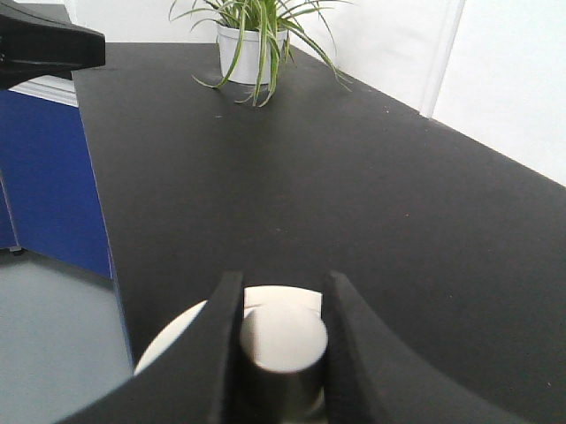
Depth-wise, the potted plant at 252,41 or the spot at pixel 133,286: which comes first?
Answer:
The spot at pixel 133,286.
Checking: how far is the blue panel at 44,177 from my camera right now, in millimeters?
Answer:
Around 1268 mm.
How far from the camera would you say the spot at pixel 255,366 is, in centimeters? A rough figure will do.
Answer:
Around 10 cm.
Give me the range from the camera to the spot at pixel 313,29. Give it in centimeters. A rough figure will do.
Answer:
Around 140 cm.
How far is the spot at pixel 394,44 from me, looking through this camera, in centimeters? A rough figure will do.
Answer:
Around 110 cm.
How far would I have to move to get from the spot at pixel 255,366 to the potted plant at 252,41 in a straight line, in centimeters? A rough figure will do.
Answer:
Around 102 cm.
